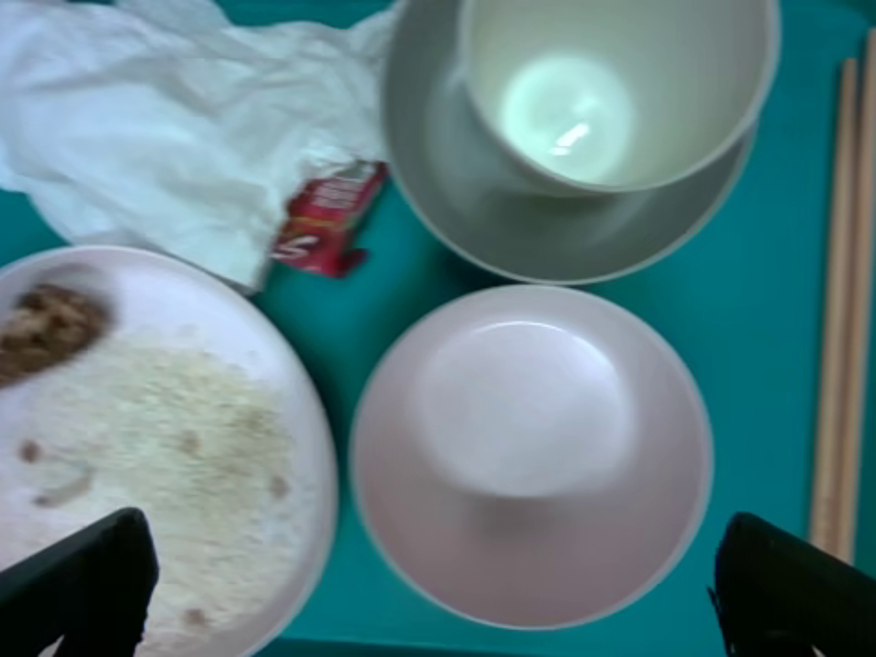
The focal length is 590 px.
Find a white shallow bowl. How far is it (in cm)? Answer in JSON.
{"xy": [533, 449], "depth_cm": 24.4}
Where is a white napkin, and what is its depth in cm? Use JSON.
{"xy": [159, 117], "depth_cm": 19.7}
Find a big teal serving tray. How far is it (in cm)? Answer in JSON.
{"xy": [732, 294], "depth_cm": 23.6}
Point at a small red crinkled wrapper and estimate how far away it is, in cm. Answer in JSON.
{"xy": [325, 210], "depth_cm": 22.8}
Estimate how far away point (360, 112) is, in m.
0.210
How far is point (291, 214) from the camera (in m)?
0.222
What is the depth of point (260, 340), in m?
0.244
